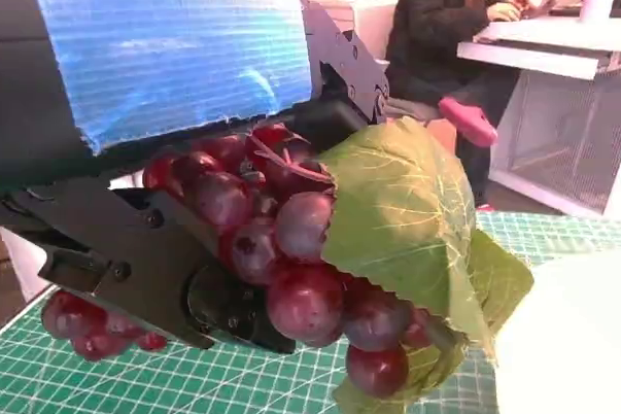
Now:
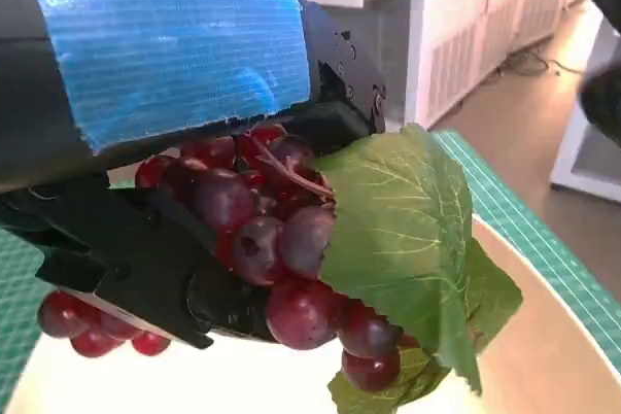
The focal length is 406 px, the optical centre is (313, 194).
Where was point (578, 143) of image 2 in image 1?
out of view
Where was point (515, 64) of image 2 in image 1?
out of view
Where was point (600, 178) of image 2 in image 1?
out of view
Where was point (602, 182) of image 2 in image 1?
out of view
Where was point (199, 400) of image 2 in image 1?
out of view
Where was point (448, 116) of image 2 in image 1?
out of view
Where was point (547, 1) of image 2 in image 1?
out of view
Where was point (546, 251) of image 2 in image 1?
out of view
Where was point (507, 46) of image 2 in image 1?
out of view
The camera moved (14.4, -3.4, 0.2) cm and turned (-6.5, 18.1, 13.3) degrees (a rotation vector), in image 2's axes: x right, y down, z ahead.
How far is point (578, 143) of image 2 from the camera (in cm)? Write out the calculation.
In image 1: out of view, so can't triangulate
Estimated depth ≈ 128.7 cm
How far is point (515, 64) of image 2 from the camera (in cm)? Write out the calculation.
In image 1: out of view, so can't triangulate
Estimated depth ≈ 233.2 cm
